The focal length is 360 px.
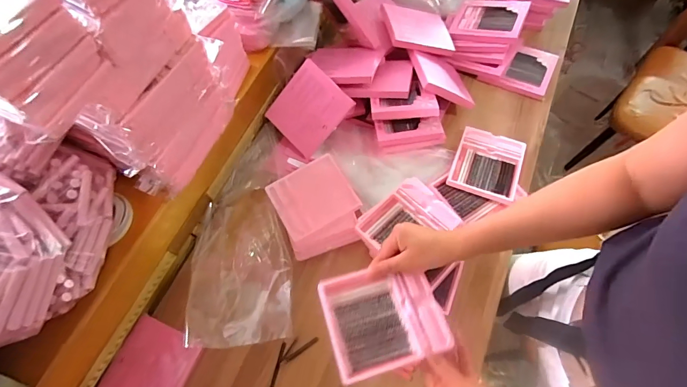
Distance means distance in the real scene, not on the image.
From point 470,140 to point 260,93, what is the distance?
1.574 feet

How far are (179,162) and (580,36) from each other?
2.384 m

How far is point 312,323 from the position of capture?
0.697m

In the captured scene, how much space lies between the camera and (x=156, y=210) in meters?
0.665

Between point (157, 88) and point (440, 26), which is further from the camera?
point (440, 26)

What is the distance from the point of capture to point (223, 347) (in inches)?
26.33

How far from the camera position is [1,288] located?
423 mm

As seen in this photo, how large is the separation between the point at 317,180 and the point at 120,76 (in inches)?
15.33

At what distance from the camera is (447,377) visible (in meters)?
0.461

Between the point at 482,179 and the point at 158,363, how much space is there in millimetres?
735

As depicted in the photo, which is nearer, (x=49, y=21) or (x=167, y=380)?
(x=49, y=21)

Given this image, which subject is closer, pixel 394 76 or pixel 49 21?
pixel 49 21

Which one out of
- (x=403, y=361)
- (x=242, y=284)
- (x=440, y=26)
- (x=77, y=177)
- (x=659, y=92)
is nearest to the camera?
(x=403, y=361)

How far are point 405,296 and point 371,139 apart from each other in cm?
41.2

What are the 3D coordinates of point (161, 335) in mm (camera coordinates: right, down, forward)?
(-343, 268, 676)

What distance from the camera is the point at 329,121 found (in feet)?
2.519

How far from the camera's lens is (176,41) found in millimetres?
501

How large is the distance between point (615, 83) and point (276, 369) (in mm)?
2136

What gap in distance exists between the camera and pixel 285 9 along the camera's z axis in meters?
0.768

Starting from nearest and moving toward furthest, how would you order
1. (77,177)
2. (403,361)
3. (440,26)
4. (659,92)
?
(403,361) → (77,177) → (440,26) → (659,92)

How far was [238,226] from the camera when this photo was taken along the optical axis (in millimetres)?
785

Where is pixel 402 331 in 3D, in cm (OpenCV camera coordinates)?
(8.1, 19.1, 49.8)

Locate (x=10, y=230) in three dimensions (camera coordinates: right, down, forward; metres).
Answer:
(-0.415, 0.046, 0.448)
